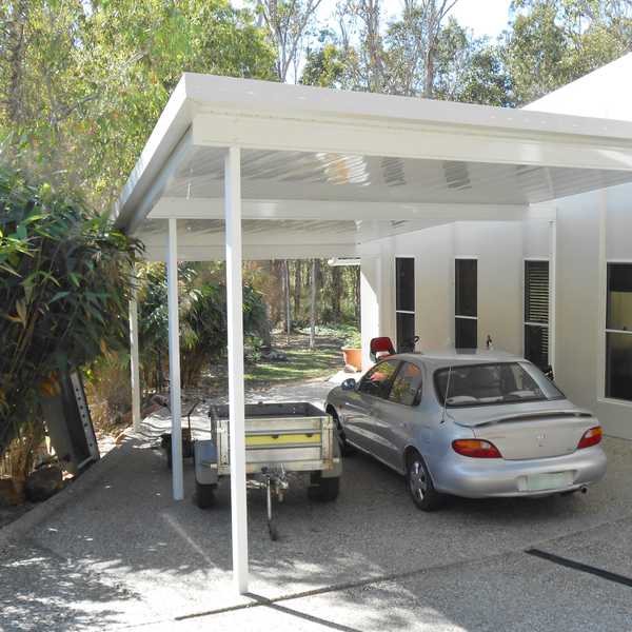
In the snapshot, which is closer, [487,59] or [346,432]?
[346,432]

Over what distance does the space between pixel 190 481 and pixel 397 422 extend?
2590mm

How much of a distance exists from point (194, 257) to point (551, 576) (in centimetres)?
859

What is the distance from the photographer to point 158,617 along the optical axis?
4711mm

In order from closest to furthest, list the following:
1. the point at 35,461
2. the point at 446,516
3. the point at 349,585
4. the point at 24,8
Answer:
the point at 349,585 < the point at 446,516 < the point at 35,461 < the point at 24,8

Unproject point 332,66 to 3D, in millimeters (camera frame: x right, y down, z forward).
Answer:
(637, -9719, 28531)

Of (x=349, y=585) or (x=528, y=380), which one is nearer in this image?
(x=349, y=585)

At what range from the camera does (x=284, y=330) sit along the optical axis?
32.6 m

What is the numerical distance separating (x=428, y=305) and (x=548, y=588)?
913cm

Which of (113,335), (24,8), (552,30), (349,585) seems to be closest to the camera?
(349,585)

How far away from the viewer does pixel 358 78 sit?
29391 mm

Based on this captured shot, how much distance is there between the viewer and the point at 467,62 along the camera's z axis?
3153 cm

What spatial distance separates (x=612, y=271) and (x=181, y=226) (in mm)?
5708

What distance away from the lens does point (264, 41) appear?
24.4 meters

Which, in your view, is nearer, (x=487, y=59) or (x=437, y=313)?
(x=437, y=313)

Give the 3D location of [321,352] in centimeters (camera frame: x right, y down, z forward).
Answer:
(21, 130, 2611)

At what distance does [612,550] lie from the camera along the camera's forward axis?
5.66 meters

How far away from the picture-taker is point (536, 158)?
6.07 m

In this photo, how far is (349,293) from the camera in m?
37.9

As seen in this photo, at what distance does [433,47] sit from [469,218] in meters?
21.7

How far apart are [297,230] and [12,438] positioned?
5.75m

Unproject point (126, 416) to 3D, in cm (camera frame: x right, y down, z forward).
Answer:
(-357, 190, 1381)

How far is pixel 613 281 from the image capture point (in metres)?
9.64
